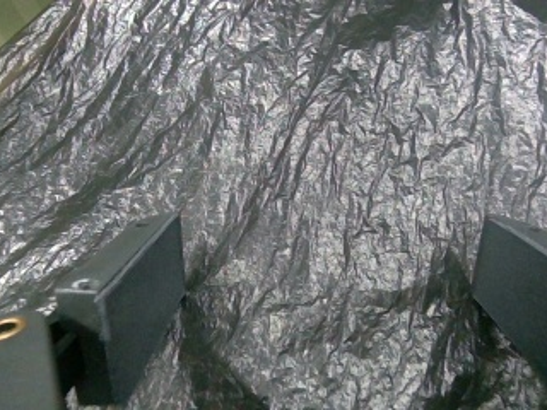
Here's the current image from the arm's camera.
The range from the camera to pixel <535, 289> is 7.0cm.
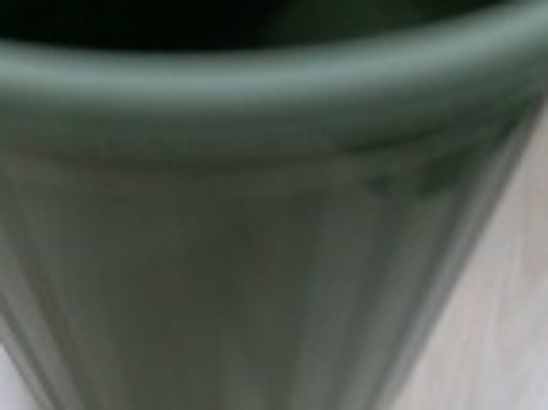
The range from the camera to the ribbed outer wall at <212, 254> is 16.7cm.
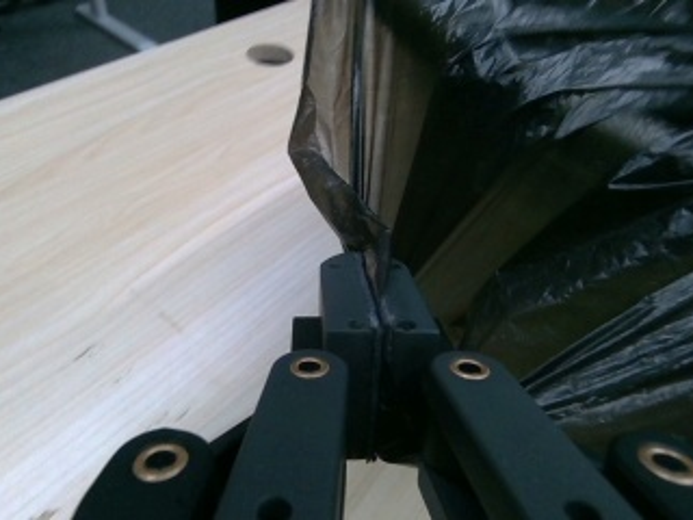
The range from the camera to pixel <531, 371> is 12.1cm.
